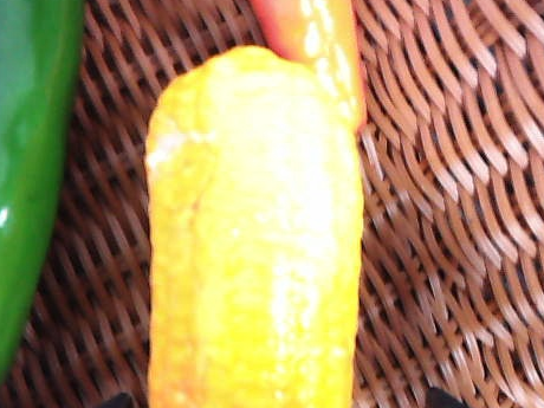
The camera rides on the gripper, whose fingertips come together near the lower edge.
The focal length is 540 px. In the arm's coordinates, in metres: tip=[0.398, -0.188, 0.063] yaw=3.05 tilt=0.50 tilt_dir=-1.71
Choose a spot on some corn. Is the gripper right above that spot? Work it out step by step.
Corn: pixel (254, 312)
Going straight down, the gripper lands at: (285, 405)
Gap right in the picture ~ -0.007 m
Gap up in the picture ~ 0.019 m
Picture right, in the arm's axes = (cos(yaw), sin(yaw)) = (cos(3.05), sin(3.05)) = (-0.996, 0.091)
Picture up, in the arm's axes = (-sin(yaw), cos(yaw)) = (-0.091, -0.996)
Move = gap right * picture right + gap up * picture up = -0.007 * (-0.996, 0.091) + 0.019 * (-0.091, -0.996) = (0.005, -0.020) m
Target = tip + move = (0.398, -0.188) + (0.005, -0.020) = (0.403, -0.208) m
Distance to move = sqrt(0.005**2 + (-0.020)**2) = 0.021 m
Lined up (within 0.02 m)? 0.021 >= 0.02, so no
